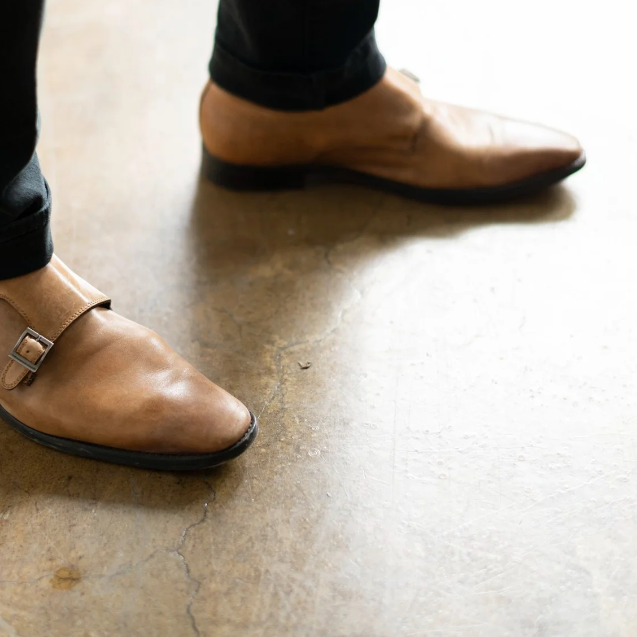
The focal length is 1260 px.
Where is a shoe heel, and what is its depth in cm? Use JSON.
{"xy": [251, 175], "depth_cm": 100.3}
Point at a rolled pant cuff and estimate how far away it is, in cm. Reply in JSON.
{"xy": [300, 83], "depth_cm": 95.6}
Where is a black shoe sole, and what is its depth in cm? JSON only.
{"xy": [363, 179], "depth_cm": 100.9}
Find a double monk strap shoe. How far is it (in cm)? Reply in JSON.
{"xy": [70, 368], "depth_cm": 81.4}
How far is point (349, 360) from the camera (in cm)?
87.8
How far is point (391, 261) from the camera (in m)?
0.950
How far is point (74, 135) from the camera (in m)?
1.069
